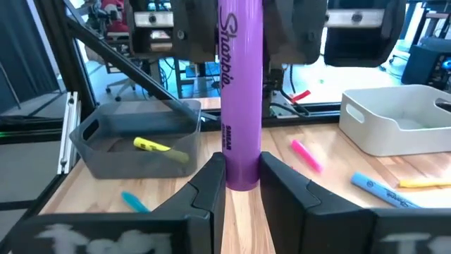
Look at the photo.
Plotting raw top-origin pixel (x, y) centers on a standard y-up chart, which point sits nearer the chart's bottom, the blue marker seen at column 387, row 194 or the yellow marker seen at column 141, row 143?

the yellow marker

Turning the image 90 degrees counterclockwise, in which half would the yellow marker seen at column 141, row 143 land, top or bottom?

bottom

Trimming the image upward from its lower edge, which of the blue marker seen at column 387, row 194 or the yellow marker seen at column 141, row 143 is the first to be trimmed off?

the blue marker

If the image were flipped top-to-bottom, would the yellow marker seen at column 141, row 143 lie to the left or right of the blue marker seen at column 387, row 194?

left

